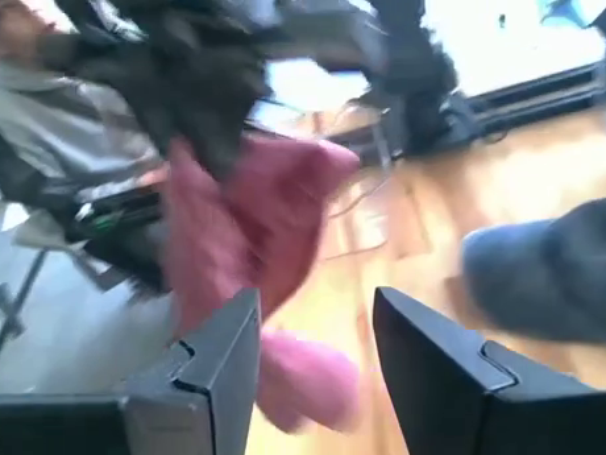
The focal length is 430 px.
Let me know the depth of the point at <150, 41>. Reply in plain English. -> The distance between the lens and the point at <150, 41> is 20.4 centimeters.
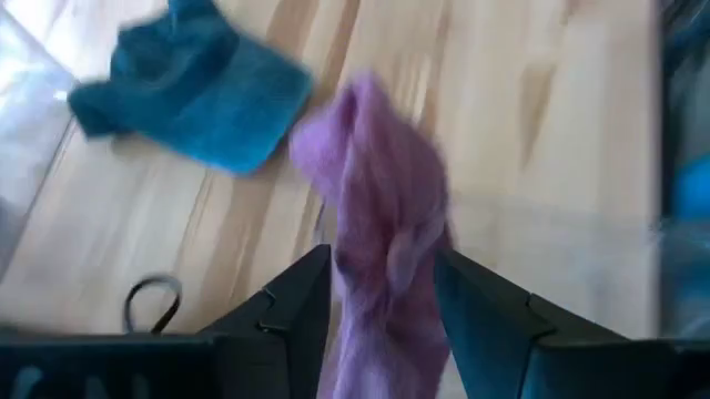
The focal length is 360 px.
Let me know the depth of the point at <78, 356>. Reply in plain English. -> The distance between the lens and the point at <78, 356> is 3.4 centimeters.
